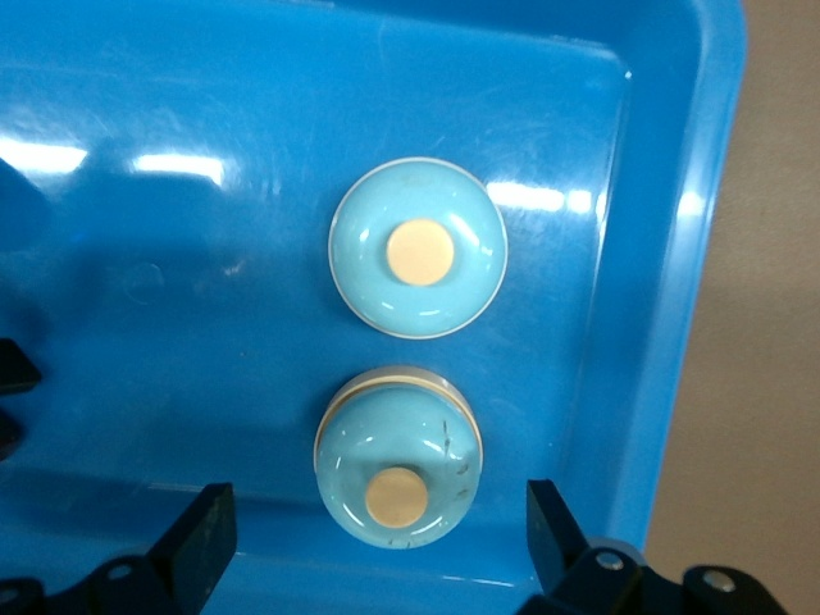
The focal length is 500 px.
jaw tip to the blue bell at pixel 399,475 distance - 0.5 inches.
